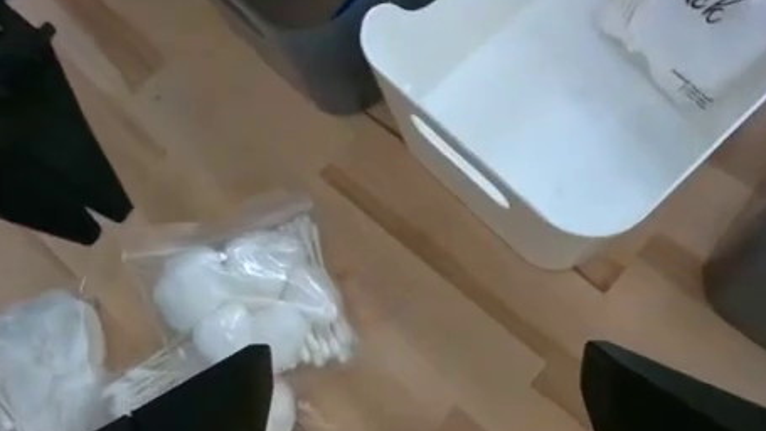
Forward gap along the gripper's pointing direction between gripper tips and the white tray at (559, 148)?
Around 194 millimeters forward.
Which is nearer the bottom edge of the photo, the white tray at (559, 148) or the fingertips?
The fingertips are closer to the bottom edge than the white tray at (559, 148).
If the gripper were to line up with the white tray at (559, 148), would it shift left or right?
I'd say right.
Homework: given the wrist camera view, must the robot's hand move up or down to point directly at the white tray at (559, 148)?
Up in the wrist-cam view.
